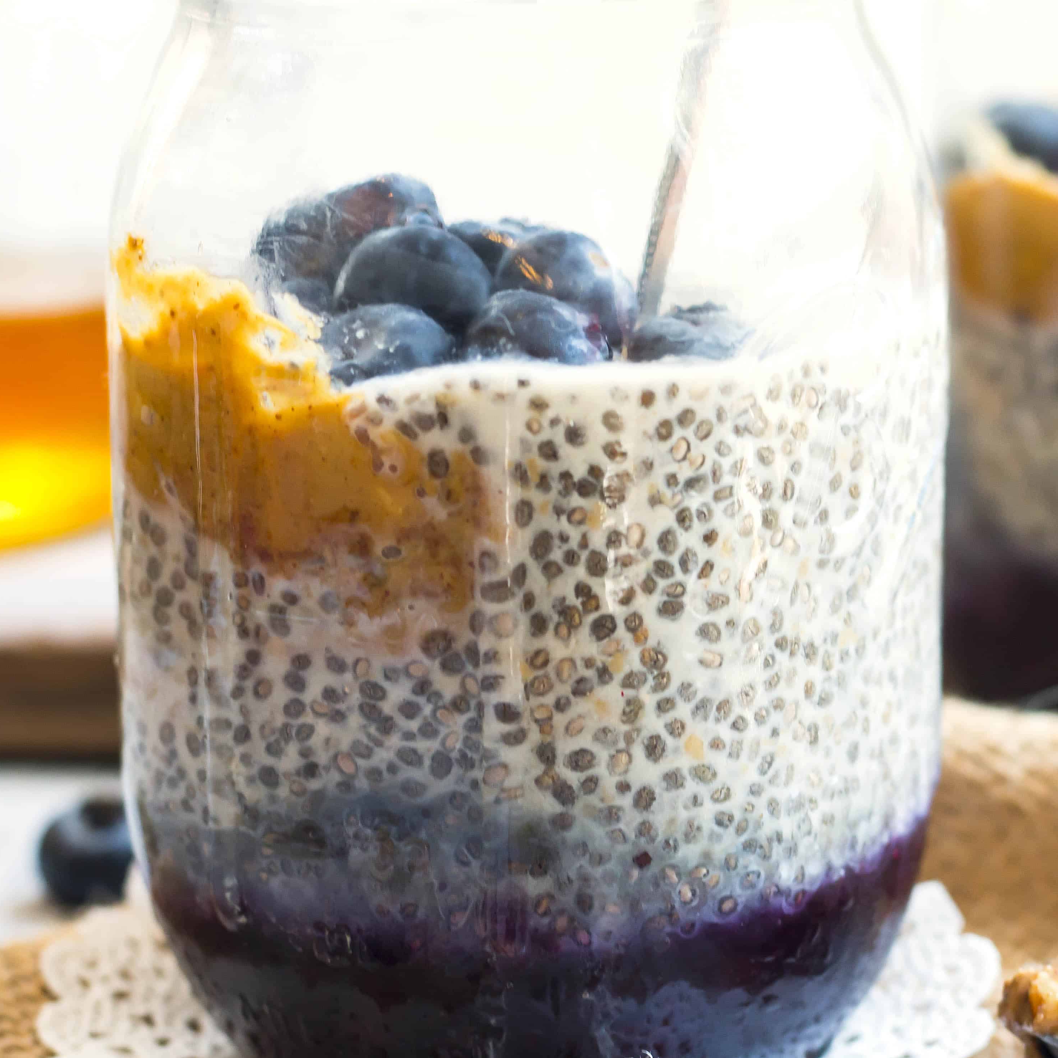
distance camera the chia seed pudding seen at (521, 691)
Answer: 32.1 cm
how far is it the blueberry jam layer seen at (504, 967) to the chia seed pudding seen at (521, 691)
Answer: 3.0 cm
